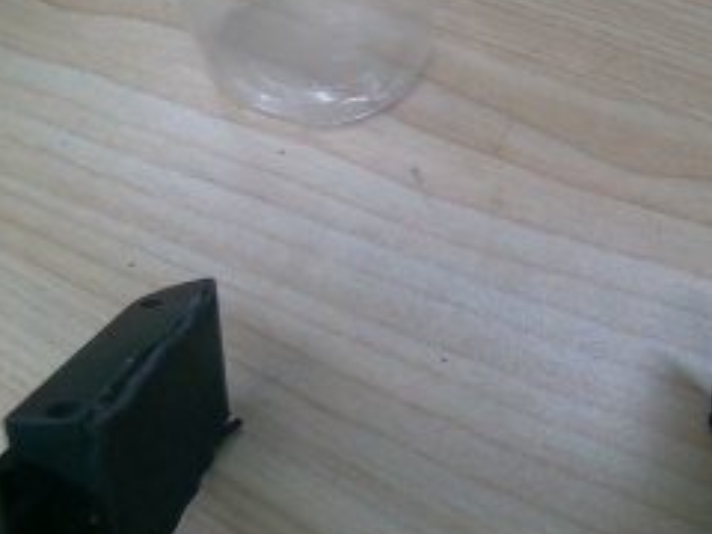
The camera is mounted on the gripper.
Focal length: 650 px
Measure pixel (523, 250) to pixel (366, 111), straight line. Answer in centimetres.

Approximately 4.4 cm

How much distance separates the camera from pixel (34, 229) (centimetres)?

Approximately 12.4 cm

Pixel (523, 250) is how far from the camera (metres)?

Approximately 0.114 m

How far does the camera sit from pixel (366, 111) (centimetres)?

Approximately 13.2 cm

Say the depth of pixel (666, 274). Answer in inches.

Approximately 4.3 in

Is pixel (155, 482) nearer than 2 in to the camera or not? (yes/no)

No

